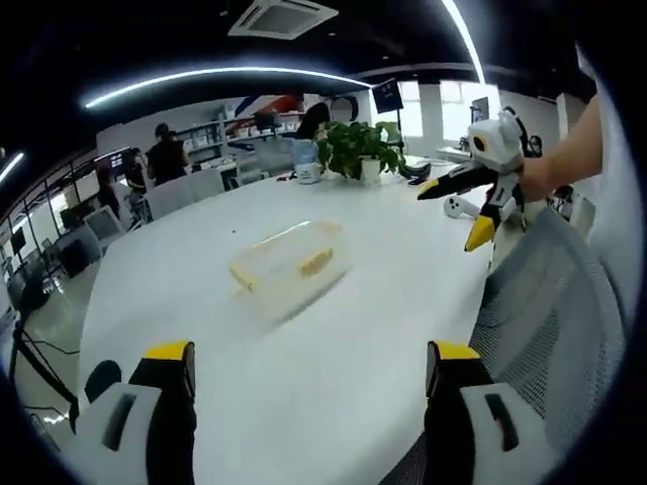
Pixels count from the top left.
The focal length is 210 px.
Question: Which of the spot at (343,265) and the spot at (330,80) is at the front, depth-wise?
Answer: The spot at (343,265)

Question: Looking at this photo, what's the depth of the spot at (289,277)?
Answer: 27cm

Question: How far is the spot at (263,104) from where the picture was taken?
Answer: 452cm

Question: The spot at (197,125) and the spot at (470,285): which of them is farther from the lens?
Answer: The spot at (197,125)

